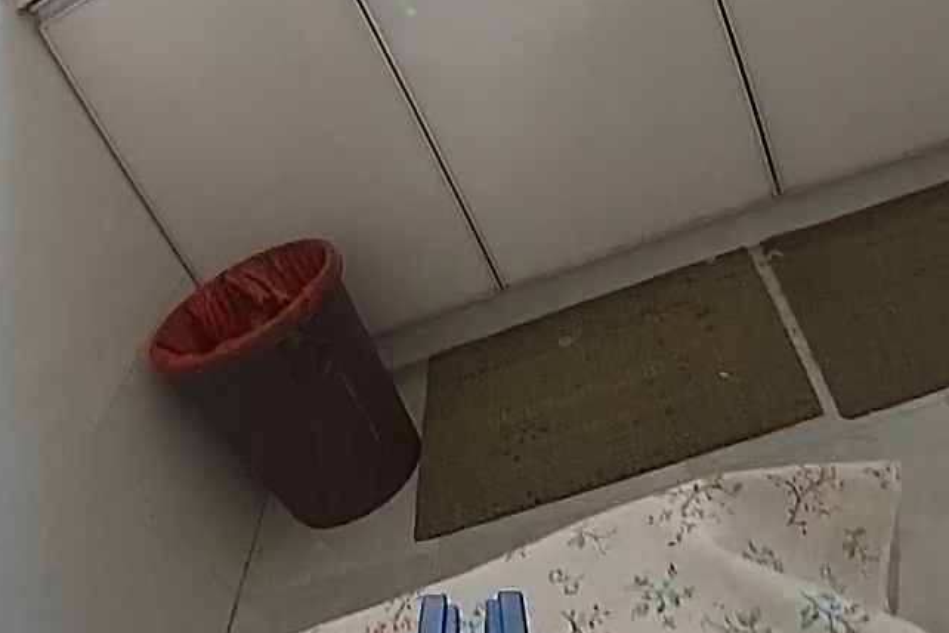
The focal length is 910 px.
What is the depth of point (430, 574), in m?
1.03
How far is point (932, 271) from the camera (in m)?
1.05
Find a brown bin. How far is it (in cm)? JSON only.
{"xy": [269, 351], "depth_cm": 100.0}
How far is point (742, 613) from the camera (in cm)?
49.5
